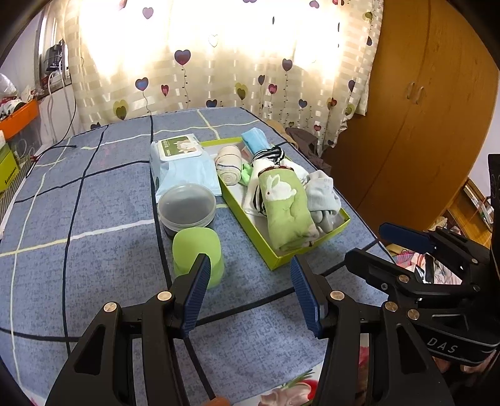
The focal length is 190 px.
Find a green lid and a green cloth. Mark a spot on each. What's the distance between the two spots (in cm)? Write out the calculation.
Green lid: at (193, 241), depth ~ 18.1 cm
Green cloth: at (292, 229), depth ~ 21.4 cm
Difference across the image ~ 10.4 cm
Depth difference = 21.4 - 18.1 = 3.3 cm
Straight-line distance = sqrt(difference across the image**2 + depth difference**2) = sqrt(10.4**2 + 3.3**2) = 10.9 cm
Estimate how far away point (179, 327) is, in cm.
6.1
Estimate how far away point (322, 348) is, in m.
0.162
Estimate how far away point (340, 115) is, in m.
0.833
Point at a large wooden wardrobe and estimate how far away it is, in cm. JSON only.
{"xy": [402, 161], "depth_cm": 69.2}
